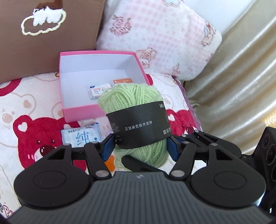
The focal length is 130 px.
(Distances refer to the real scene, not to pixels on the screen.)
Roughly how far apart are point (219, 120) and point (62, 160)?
0.903m

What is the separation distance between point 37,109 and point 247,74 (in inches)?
42.04

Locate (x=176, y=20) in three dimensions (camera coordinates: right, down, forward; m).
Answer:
(0.143, -0.332, 0.405)

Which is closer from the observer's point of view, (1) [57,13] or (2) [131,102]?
(2) [131,102]

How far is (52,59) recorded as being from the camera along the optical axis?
34.5 cm

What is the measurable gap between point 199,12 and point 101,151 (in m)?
0.809

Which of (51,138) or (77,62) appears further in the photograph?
(77,62)

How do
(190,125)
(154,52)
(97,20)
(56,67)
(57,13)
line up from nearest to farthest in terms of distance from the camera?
1. (57,13)
2. (97,20)
3. (56,67)
4. (154,52)
5. (190,125)

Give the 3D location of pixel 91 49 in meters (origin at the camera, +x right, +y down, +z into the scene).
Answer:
(-0.172, -0.206, 0.410)

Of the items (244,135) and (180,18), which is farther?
(244,135)

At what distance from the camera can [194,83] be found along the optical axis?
3.031 feet

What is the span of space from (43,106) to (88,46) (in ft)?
0.838

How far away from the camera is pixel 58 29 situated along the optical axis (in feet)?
0.903

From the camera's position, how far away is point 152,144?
12.9cm

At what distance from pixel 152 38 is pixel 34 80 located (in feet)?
1.586

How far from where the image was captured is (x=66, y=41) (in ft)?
1.058

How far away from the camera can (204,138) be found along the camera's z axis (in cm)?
16.9

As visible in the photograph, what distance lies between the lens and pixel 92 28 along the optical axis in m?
0.343

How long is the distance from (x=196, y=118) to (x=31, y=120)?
2.376 feet

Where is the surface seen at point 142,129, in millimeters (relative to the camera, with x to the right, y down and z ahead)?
(3, 22, 125)

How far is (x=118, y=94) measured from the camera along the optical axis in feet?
0.447

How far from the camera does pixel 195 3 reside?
0.475m

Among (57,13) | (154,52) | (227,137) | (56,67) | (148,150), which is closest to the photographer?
(148,150)
